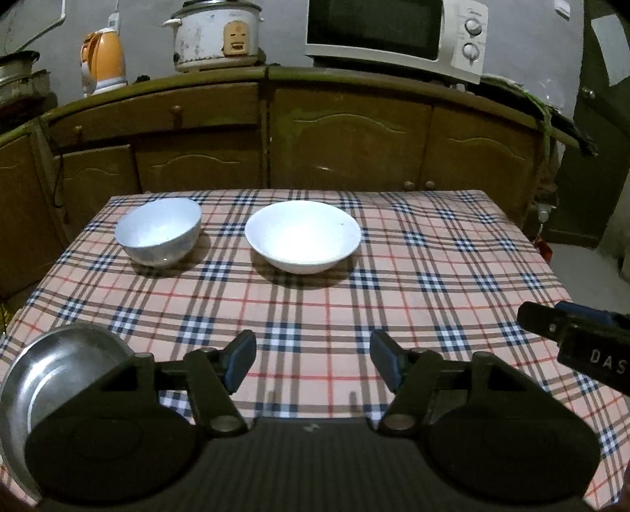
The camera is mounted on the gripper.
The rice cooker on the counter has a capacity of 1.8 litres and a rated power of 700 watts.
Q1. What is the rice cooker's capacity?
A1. 1.8 litres

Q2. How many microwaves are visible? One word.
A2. One

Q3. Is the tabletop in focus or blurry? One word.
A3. Focused

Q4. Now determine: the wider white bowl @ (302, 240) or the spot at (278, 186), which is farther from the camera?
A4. I think the spot at (278, 186).

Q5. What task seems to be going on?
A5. Handling bowls on a table

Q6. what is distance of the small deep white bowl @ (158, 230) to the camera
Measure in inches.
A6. I'd say 15.8 inches.

